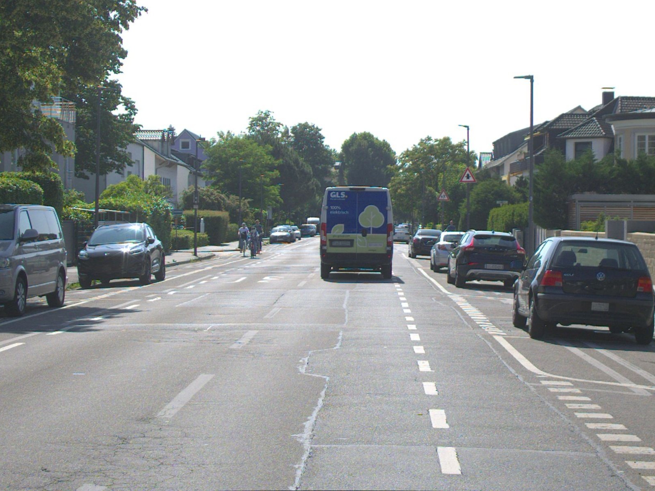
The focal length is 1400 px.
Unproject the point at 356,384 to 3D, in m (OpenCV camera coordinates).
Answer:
(0.28, 1.31, 13.29)

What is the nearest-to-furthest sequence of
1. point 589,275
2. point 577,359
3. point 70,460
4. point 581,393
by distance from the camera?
point 70,460, point 581,393, point 577,359, point 589,275

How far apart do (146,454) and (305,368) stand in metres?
5.50

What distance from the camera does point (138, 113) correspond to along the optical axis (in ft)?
260

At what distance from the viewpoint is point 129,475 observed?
8518 mm

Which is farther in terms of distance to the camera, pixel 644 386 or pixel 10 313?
pixel 10 313

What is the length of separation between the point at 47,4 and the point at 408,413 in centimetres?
1728

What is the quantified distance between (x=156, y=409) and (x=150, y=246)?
2588cm

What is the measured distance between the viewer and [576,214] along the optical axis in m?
56.4

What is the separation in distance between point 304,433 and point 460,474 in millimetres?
1807

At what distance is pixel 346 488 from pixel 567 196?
161ft

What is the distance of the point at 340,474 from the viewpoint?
337 inches

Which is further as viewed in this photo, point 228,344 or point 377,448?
point 228,344

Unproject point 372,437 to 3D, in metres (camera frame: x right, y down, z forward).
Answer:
(0.33, 1.37, 10.05)

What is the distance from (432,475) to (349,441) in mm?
1440

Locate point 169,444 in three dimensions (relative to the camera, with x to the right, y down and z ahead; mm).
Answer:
(-1082, 1359, 9625)

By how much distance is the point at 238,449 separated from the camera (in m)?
9.43

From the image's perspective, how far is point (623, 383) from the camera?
46.2ft

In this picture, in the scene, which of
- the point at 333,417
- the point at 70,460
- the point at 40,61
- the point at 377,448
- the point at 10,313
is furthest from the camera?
the point at 40,61

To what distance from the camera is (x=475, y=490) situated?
8.10m

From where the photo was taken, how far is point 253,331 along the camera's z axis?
19.5 meters

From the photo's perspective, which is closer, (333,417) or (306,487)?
(306,487)

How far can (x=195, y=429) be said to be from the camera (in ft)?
33.5
